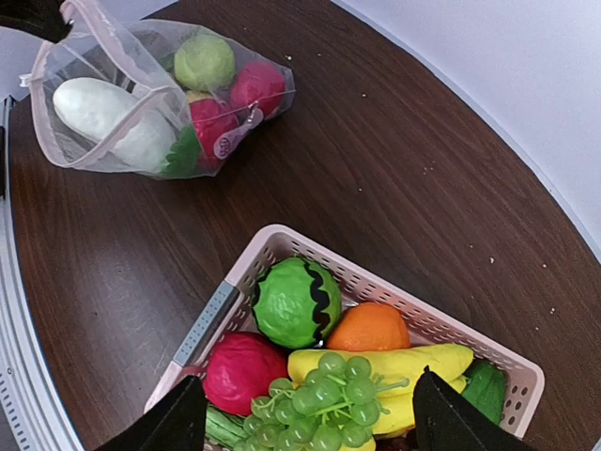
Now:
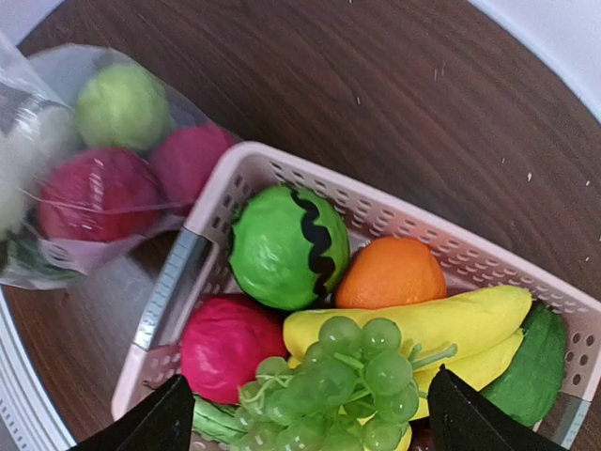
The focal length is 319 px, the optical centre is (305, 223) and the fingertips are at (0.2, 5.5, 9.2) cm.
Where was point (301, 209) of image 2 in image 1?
[311, 277]
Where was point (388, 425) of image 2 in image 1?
[359, 426]
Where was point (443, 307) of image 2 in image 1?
[402, 354]
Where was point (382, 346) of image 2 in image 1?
[358, 374]
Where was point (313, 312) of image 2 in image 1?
[310, 350]
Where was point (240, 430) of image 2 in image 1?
[243, 437]
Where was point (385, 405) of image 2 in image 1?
[358, 413]
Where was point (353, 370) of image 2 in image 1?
[339, 387]
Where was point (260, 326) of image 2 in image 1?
[271, 357]
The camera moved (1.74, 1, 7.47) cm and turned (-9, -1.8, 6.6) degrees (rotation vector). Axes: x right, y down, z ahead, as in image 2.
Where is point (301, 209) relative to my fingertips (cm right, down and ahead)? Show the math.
Match in image 1: (311, 277)
Lens distortion: small
Corrected for the turn = (311, 277) rotated by (9, 1.8, -6.6) degrees = (324, 225)
Shift in x = 324 − 301 = 23 px
Pixels from centre = 324 − 305 = 19 px
Depth = (focal length × move right − pixels from centre × move ahead) ÷ shift = (319 × 1.74 − 19 × 7.47) ÷ 23 = (555.06 − 141.93) ÷ 23 = 413.13 ÷ 23 = 18.0 cm
Right of the camera = (x − centre x) × depth ÷ focal length = (301 − 305) × 18.0 ÷ 319 = -0.2 cm
Down from the camera = (y − centre y) × depth ÷ focal length = (209 − 223) × 18.0 ÷ 319 = -0.8 cm
Offset = (right, down, depth) − fingertips = (-0.2, -0.8, 18.0) − (0.2, 5.5, 9.2) = (-0.4, -6.3, 8.8) cm
Is that point where the fingertips would close? no
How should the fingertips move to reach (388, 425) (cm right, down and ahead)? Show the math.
Match in image 1: (359, 426)
Lens distortion: too large to triangulate
Estimated depth ≈ 11.3 cm
Right of the camera ≈ 3.5 cm
Down from the camera ≈ 8.5 cm
Offset = (right, down, depth) − fingertips = (3.5, 8.5, 11.3) − (0.2, 5.5, 9.2) = (3.3, 3.0, 2.1) cm
Is that point where the fingertips would close? no
